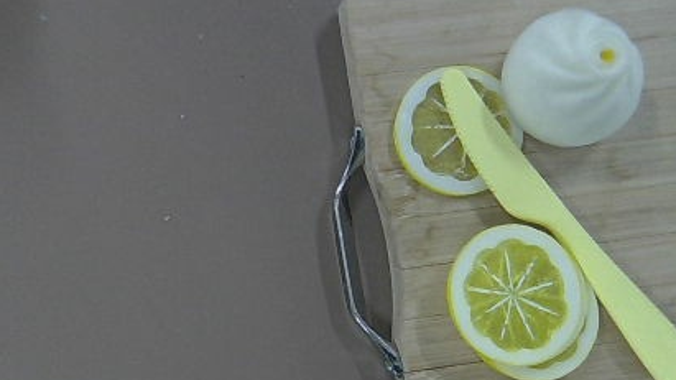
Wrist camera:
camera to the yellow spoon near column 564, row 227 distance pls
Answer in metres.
I'd estimate 0.333 m.

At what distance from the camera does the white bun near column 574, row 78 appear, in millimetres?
314 mm, roughly.

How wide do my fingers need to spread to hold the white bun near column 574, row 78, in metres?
0.057 m, roughly.

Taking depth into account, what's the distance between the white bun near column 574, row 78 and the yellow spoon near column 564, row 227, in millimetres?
About 64 mm.

